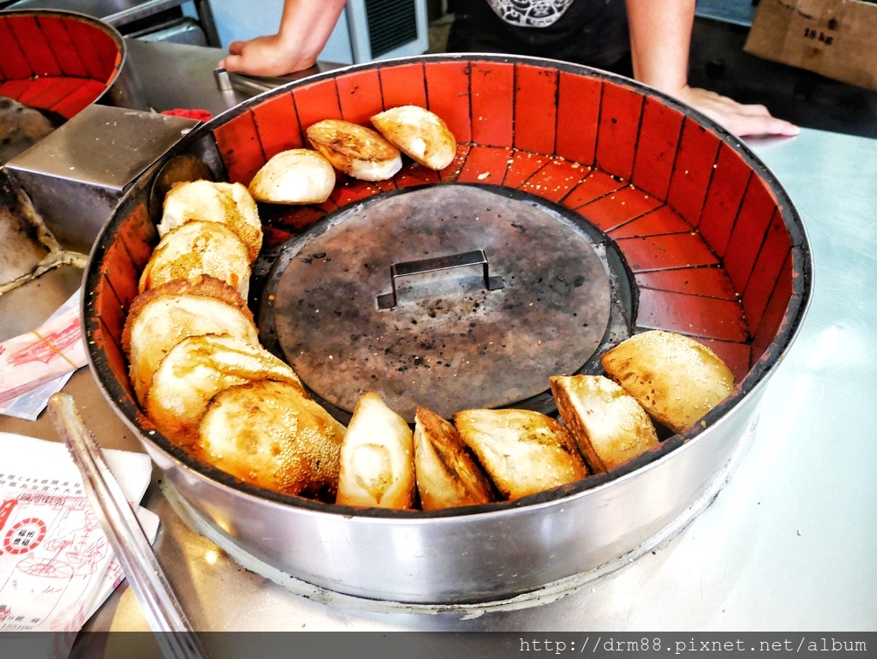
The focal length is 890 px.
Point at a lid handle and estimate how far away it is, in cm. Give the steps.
Pixel: (436, 267)
Edge pixels: (377, 296), (486, 263)
Span in pixels = √((486 − 377)² + (296 − 263)²) = 114 px
Real span ≈ 10.5 cm
Depth = focal length × real span / span in pixels = 890 × 10.5 / 114 = 82.0 cm
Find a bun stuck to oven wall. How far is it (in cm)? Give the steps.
Pixel: (272, 440)
Edge pixels: (205, 413), (337, 464)
Span in pixels = √((337 − 205)² + (464 − 413)²) = 142 px
Real span ≈ 11.2 cm
Depth = focal length × real span / span in pixels = 890 × 11.2 / 142 = 70.2 cm
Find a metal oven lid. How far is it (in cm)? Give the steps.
Pixel: (439, 300)
Edge pixels: (263, 314), (608, 290)
Span in pixels = √((608 − 263)² + (314 − 290)²) = 346 px
Real span ≈ 32.7 cm
Depth = focal length × real span / span in pixels = 890 × 32.7 / 346 = 84.1 cm
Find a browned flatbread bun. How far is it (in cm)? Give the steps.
Pixel: (205, 380)
Edge pixels: (146, 410), (266, 350)
Span in pixels = √((266 − 146)² + (410 − 350)²) = 134 px
Real span ≈ 11.0 cm
Depth = focal length × real span / span in pixels = 890 × 11.0 / 134 = 73.1 cm
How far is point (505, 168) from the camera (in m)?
1.036
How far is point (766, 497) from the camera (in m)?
0.748
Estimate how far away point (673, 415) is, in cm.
73.6
